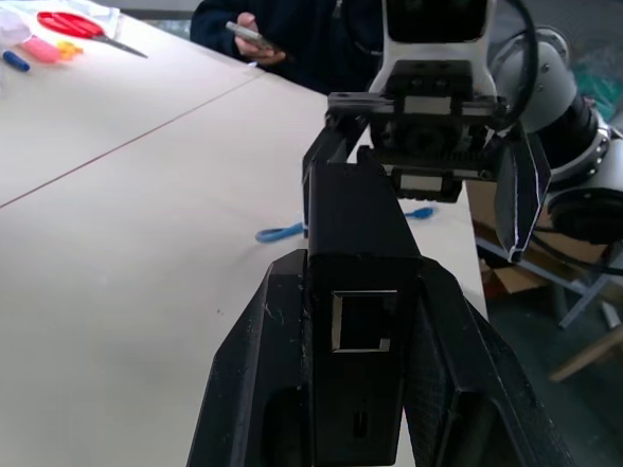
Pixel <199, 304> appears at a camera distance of 265 millimeters.
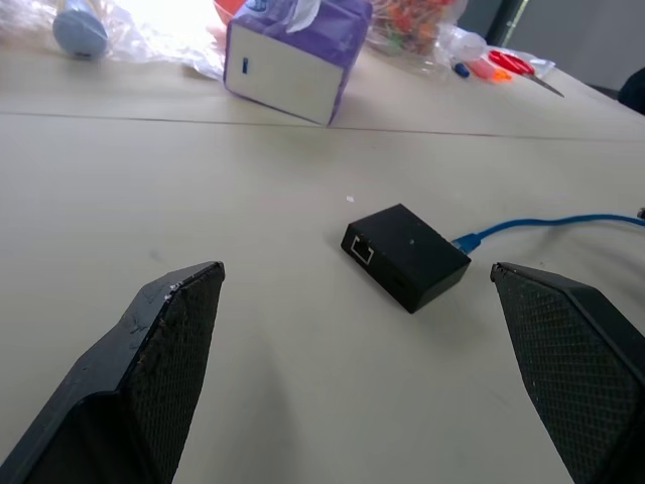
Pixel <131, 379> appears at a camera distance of 58 millimeters.
